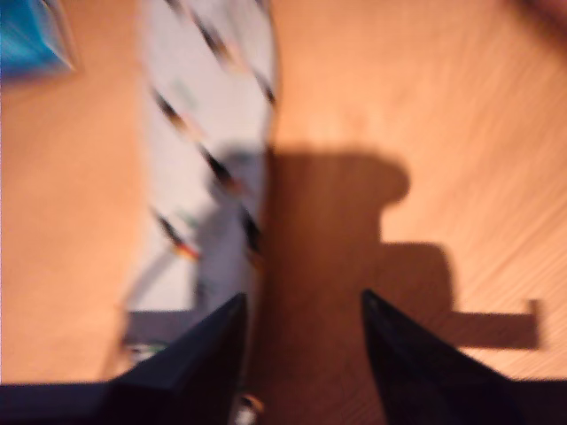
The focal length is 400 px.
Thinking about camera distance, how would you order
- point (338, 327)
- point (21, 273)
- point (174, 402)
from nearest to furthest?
point (174, 402) < point (338, 327) < point (21, 273)

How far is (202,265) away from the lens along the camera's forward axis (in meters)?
0.18

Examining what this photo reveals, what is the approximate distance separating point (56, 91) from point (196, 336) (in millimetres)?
215

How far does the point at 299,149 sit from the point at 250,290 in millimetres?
77

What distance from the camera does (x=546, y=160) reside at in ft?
0.60

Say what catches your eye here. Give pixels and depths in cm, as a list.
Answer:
- pale blue printed sock (208,133): 19.4 cm

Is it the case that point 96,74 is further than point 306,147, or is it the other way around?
point 96,74

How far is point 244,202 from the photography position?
0.18 metres

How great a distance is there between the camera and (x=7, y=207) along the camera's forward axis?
0.23 metres

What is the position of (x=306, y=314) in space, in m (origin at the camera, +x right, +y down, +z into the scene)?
(0.008, 0.046, 0.188)

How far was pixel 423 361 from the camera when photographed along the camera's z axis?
0.281 ft

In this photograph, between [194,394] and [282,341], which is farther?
[282,341]

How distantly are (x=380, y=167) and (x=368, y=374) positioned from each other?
0.10m

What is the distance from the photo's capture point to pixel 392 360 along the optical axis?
0.10 metres

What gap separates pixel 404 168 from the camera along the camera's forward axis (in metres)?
0.20

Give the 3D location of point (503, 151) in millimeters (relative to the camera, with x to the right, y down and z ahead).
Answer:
(100, -31, 189)

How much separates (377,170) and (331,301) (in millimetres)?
68

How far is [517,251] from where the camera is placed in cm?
17.8
